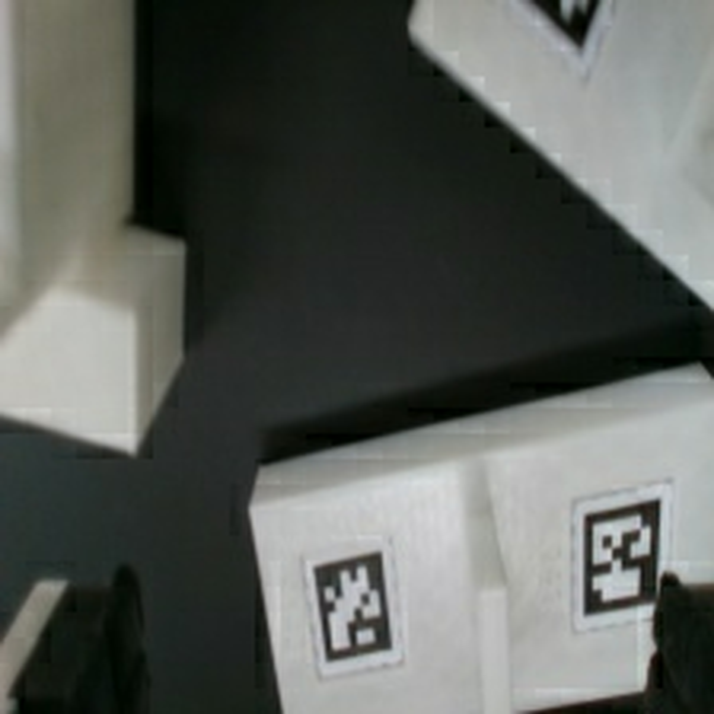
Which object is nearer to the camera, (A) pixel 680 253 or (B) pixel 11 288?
(B) pixel 11 288

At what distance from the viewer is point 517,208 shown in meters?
0.13

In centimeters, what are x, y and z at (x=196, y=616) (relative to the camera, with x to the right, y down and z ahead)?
(-5.5, 4.9, 16.6)

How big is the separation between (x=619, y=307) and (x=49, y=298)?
0.14m

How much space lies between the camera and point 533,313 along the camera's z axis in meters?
0.14

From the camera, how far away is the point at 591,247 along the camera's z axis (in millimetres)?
132

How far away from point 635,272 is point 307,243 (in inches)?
3.43

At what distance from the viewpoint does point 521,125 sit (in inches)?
4.49

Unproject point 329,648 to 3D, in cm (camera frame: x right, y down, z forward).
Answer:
(-1.0, 5.0, 15.1)

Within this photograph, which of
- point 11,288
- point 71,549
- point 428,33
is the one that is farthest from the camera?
point 71,549

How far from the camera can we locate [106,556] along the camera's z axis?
16.2cm

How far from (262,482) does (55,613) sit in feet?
0.24

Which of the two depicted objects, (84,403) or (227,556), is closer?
(84,403)

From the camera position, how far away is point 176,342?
13.9cm

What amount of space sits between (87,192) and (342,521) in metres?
0.08

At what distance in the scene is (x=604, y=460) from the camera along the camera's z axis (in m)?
0.13

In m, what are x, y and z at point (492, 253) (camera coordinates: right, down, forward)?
(0.035, -0.015, 0.134)

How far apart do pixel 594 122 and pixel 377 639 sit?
0.320 ft

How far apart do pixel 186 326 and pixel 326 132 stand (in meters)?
0.05

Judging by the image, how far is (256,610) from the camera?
165 millimetres

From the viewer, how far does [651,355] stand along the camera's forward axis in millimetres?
139

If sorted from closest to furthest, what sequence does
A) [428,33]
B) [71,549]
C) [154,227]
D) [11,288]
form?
[11,288] < [428,33] < [154,227] < [71,549]
